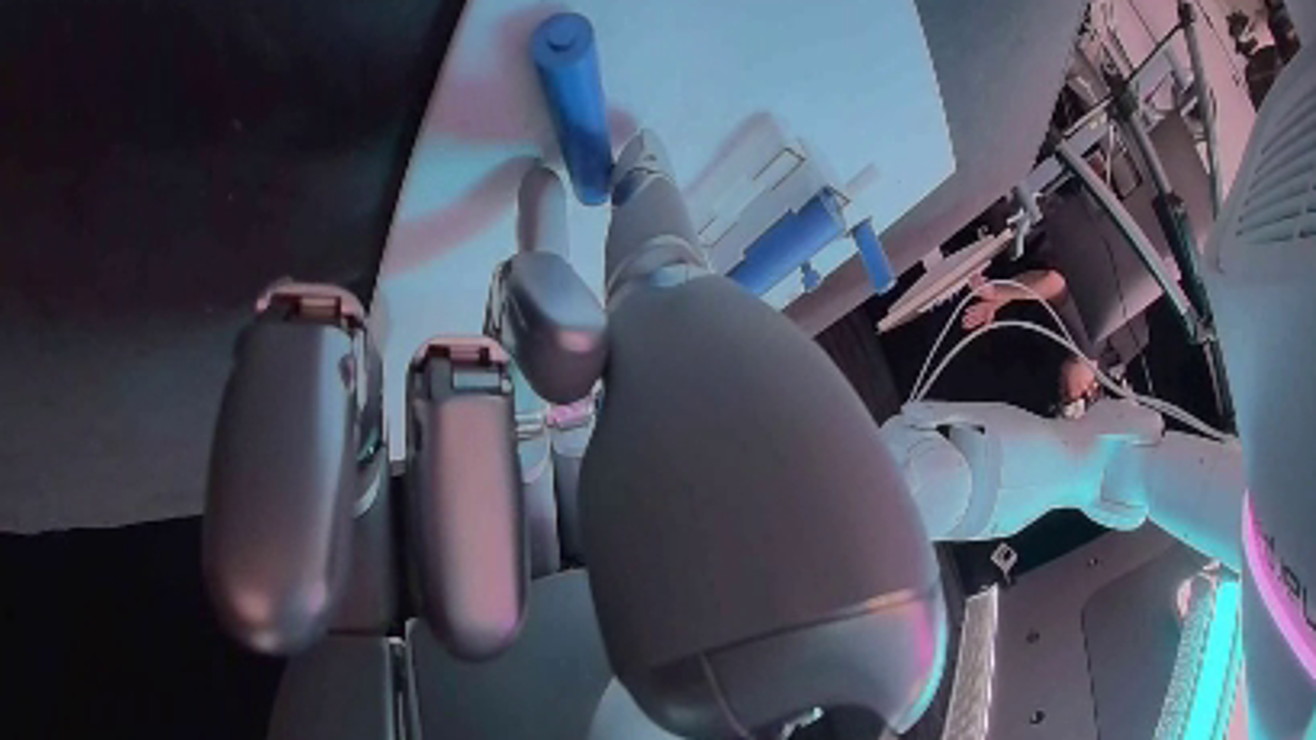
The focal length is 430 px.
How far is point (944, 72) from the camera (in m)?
0.178
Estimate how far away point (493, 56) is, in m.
0.091
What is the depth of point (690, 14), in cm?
10.3
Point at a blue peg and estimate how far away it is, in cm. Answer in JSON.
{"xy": [571, 91], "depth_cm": 9.6}
